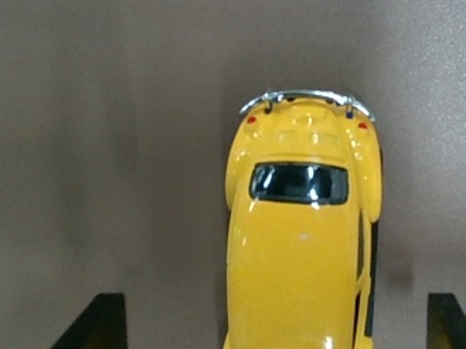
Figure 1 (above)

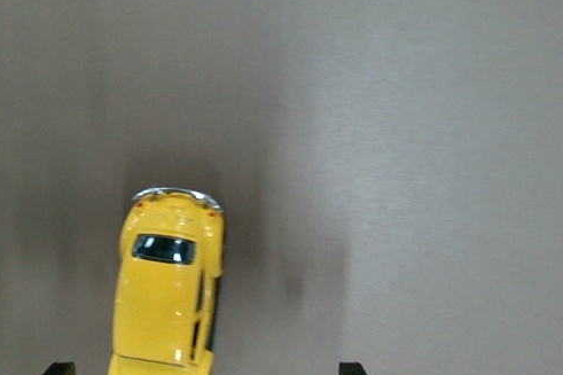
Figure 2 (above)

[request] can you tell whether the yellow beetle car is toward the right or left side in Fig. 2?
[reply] left
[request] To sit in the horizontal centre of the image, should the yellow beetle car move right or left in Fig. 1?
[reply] left
